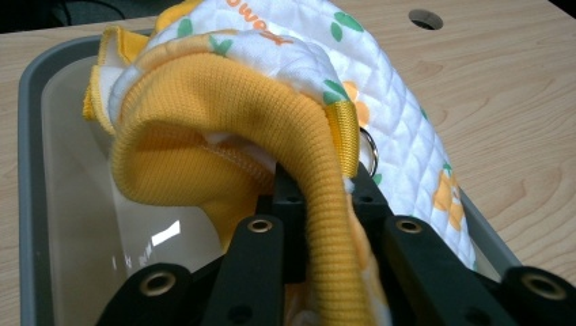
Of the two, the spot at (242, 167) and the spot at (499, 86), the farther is the spot at (499, 86).
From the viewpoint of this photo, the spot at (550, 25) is 17 inches away.
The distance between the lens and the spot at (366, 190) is 3 inches.
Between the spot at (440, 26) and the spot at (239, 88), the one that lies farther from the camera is the spot at (440, 26).
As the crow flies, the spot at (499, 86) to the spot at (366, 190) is 14 inches.
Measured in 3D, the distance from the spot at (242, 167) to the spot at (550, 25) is 22 inches.
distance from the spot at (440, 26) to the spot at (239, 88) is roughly 17 inches
